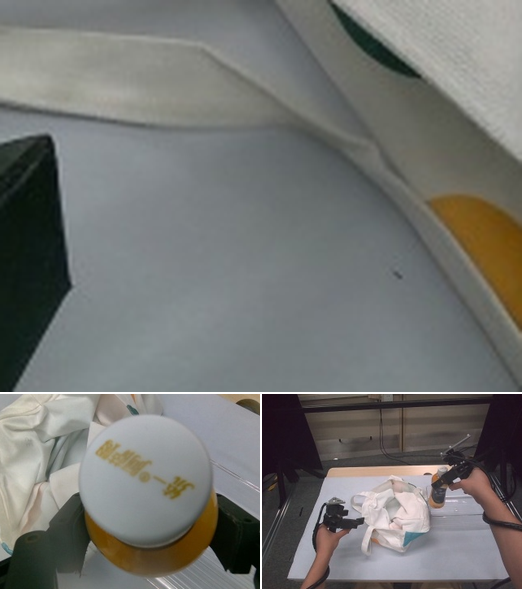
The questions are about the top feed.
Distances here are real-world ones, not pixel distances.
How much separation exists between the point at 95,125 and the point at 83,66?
1.6 centimetres

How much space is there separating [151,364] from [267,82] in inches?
3.32

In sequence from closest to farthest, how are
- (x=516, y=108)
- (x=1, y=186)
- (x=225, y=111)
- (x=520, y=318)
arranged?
(x=1, y=186) < (x=516, y=108) < (x=520, y=318) < (x=225, y=111)

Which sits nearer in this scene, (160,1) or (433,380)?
(433,380)

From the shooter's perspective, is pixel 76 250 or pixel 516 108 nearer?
pixel 516 108

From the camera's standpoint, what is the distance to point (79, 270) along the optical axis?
0.17 m

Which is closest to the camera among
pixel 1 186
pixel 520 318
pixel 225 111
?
pixel 1 186

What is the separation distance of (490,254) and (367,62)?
0.197 feet

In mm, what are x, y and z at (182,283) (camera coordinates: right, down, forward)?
(-19, 21, 177)

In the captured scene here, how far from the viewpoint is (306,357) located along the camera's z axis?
0.17 metres

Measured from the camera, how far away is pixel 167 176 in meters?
0.19

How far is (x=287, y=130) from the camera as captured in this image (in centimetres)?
19.7

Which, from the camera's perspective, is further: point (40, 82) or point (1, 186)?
point (40, 82)

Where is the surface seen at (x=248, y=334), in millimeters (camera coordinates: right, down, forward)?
(-3, 33, 174)

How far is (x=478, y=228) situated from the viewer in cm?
17.9

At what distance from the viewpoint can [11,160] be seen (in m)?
0.09

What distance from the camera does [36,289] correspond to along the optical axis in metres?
0.09

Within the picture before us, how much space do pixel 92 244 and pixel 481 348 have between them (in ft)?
0.33

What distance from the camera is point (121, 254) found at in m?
0.18

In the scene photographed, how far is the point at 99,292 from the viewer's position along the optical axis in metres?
0.17

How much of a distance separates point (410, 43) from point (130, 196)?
0.10 meters

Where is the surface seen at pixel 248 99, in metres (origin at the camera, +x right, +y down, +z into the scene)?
(-0.004, -0.027, 0.192)
